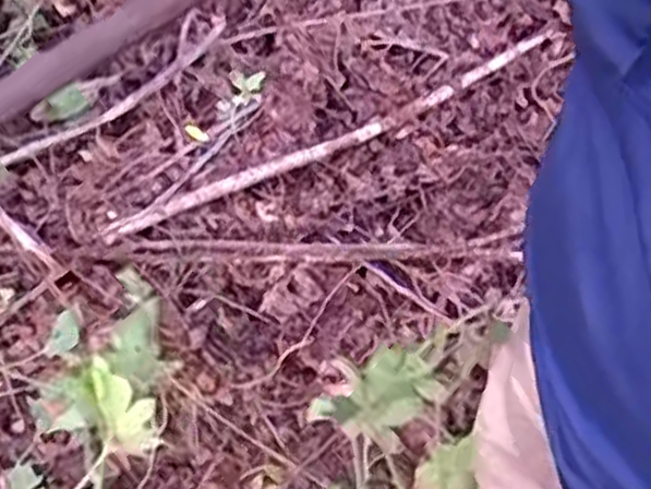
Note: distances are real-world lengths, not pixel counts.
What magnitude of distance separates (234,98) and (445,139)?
40.5 centimetres

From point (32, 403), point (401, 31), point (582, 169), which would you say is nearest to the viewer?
point (582, 169)

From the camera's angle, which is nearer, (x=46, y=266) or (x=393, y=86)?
(x=46, y=266)

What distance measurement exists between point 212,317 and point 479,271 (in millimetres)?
450

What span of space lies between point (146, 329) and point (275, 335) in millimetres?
833

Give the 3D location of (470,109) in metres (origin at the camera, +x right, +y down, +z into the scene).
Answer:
(0.281, -0.261, 1.623)

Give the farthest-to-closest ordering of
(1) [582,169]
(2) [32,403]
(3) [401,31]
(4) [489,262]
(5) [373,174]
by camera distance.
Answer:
(3) [401,31] → (5) [373,174] → (4) [489,262] → (2) [32,403] → (1) [582,169]

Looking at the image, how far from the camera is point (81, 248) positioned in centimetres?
140.0

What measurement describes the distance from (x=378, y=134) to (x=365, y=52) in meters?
0.19

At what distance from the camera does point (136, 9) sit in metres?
1.64

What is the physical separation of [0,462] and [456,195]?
864 mm

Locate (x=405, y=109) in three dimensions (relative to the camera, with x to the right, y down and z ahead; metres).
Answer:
(0.155, -0.261, 1.628)

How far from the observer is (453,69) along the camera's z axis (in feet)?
5.48

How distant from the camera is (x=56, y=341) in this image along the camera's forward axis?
4.352 feet

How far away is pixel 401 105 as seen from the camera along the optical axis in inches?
64.38

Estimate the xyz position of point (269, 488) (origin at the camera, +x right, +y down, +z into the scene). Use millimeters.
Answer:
(-82, 361, 1247)

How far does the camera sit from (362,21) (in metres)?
1.70

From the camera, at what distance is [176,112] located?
61.37 inches

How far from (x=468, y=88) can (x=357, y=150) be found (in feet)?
0.85

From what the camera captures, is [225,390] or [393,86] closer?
[225,390]

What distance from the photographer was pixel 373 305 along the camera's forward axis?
1402 mm

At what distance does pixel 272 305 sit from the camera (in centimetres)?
140.2
